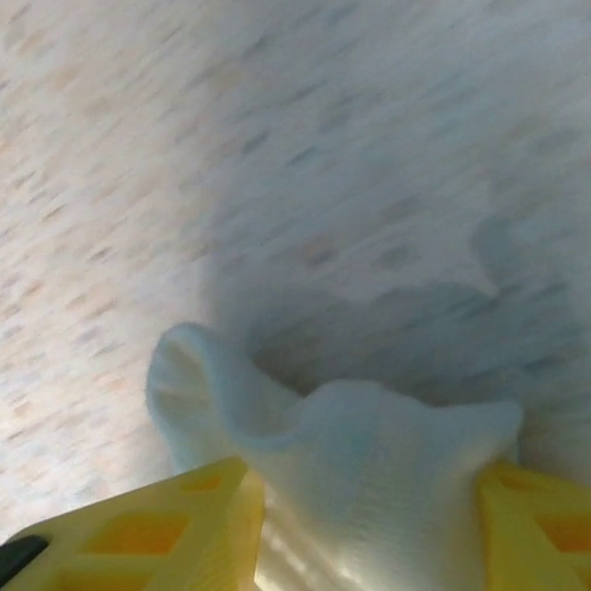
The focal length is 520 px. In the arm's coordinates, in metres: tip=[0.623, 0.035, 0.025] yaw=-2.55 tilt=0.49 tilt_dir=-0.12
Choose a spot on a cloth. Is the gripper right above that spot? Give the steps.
Cloth: pixel (367, 468)
Spot straight below the gripper: (357, 481)
Offset right in the picture ≈ 0.006 m
Offset up in the picture ≈ 0.008 m
Picture right, in the arm's axes = (cos(yaw), sin(yaw)) = (cos(-2.55), sin(-2.55)) = (-0.830, -0.558)
Picture up, in the arm's axes = (-sin(yaw), cos(yaw)) = (0.558, -0.830)
Move = offset right × picture right + offset up × picture up = 0.006 × (-0.830, -0.558) + 0.008 × (0.558, -0.830) = (-0.001, -0.010) m
Target = tip + move = (0.623, 0.035) + (-0.001, -0.010) = (0.622, 0.025) m
Length of the move = √((-0.001)² + (-0.010)²) = 0.010 m
Lined up (within 0.02 m)? 0.010 < 0.02, so yes
